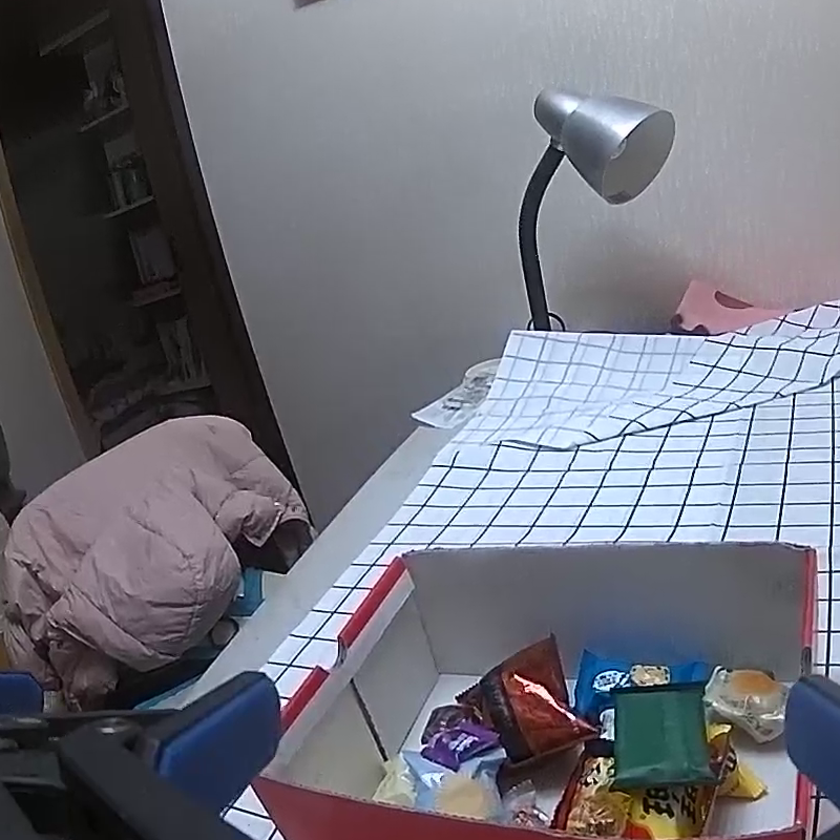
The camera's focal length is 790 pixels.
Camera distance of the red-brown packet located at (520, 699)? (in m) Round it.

0.46 m

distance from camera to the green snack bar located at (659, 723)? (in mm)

392 mm

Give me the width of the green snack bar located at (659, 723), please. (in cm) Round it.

5 cm

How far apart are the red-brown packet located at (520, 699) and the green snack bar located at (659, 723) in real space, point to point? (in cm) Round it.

10 cm

